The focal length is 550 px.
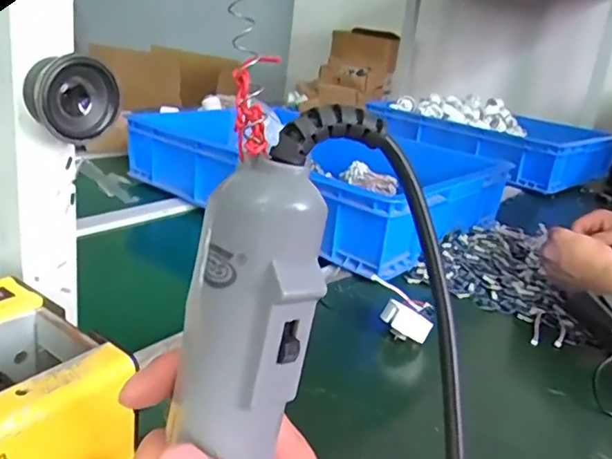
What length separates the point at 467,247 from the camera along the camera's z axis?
33.98 inches

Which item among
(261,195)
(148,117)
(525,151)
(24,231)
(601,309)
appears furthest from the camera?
(525,151)

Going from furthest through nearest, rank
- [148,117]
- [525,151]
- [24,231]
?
[525,151], [148,117], [24,231]

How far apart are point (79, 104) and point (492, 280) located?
0.626m

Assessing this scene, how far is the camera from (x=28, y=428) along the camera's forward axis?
0.796 feet

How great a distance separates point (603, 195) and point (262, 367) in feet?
4.755

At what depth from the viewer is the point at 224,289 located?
15.3 centimetres

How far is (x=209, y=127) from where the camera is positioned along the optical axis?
1.000 meters

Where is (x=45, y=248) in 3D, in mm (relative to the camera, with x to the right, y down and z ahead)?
(-180, 13, 381)

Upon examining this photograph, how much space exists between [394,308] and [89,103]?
1.256ft

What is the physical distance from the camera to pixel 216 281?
6.05 inches

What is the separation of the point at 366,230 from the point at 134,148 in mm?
514

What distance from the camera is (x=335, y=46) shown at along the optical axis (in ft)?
7.647

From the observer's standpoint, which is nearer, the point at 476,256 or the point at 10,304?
the point at 10,304

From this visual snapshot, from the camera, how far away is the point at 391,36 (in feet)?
6.951

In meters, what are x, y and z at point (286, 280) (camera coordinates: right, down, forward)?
(-0.005, 0.014, 0.149)

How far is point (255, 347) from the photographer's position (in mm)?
151

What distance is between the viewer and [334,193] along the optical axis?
28.66 inches

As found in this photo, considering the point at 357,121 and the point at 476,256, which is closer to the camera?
the point at 357,121

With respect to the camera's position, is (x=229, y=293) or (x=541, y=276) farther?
(x=541, y=276)

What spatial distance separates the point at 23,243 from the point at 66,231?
0.093ft

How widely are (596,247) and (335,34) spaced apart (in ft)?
6.062

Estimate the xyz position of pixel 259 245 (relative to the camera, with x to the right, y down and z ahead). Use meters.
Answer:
(-0.013, 0.004, 0.148)
